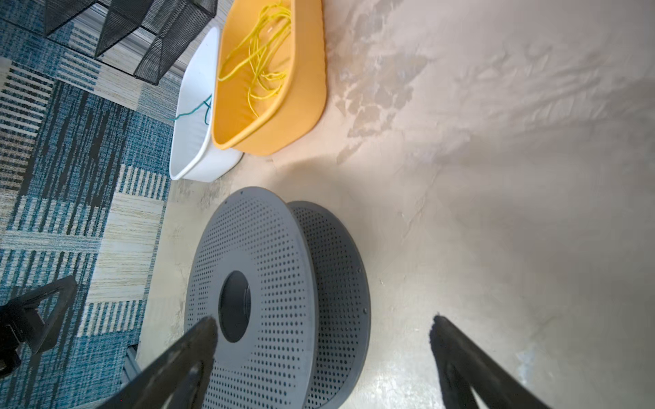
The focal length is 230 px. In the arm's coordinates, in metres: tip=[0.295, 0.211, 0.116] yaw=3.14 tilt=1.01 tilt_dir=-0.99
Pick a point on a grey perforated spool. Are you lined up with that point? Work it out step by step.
Grey perforated spool: at (344, 299)
Where the gripper would land, going straight down: (412, 310)
Error right in the image ~ -0.058 m
Error up in the image ~ 0.006 m
Image right, in the arm's axes = (cos(yaw), sin(yaw)) = (cos(3.14), sin(3.14)) = (-1.000, 0.002)
Image up, in the arm's axes = (-sin(yaw), cos(yaw)) = (-0.002, -1.000)
Move = error right * image right + error up * image up = -0.058 * (-1.000, 0.002) + 0.006 * (-0.002, -1.000) = (0.058, -0.006) m
Target = tip + move = (0.295, 0.211) + (0.058, -0.006) = (0.353, 0.205) m
Length of the move = sqrt(0.058**2 + (-0.006)**2) = 0.058 m
Lined up (within 0.02 m)? 0.058 >= 0.02, so no
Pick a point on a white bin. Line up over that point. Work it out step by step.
White bin: at (199, 162)
Where the gripper would land, going straight down: (412, 310)
Error right in the image ~ -0.273 m
Error up in the image ~ 0.180 m
Image right, in the arm's axes = (cos(yaw), sin(yaw)) = (cos(3.14), sin(3.14)) = (-1.000, 0.002)
Image up, in the arm's axes = (-sin(yaw), cos(yaw)) = (-0.002, -1.000)
Move = error right * image right + error up * image up = -0.273 * (-1.000, 0.002) + 0.180 * (-0.002, -1.000) = (0.273, -0.181) m
Target = tip + move = (0.295, 0.211) + (0.273, -0.181) = (0.568, 0.030) m
Length of the move = sqrt(0.273**2 + (-0.181)**2) = 0.328 m
Already lined up (within 0.02 m)? 0.328 >= 0.02, so no
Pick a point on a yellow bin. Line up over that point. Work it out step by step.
Yellow bin: at (290, 114)
Where the gripper would land, going straight down: (412, 310)
Error right in the image ~ -0.084 m
Error up in the image ~ 0.172 m
Image right, in the arm's axes = (cos(yaw), sin(yaw)) = (cos(3.14), sin(3.14)) = (-1.000, 0.002)
Image up, in the arm's axes = (-sin(yaw), cos(yaw)) = (-0.002, -1.000)
Move = error right * image right + error up * image up = -0.084 * (-1.000, 0.002) + 0.172 * (-0.002, -1.000) = (0.084, -0.172) m
Target = tip + move = (0.295, 0.211) + (0.084, -0.172) = (0.379, 0.039) m
Length of the move = sqrt(0.084**2 + (-0.172)**2) = 0.191 m
Already lined up (within 0.02 m)? 0.191 >= 0.02, so no
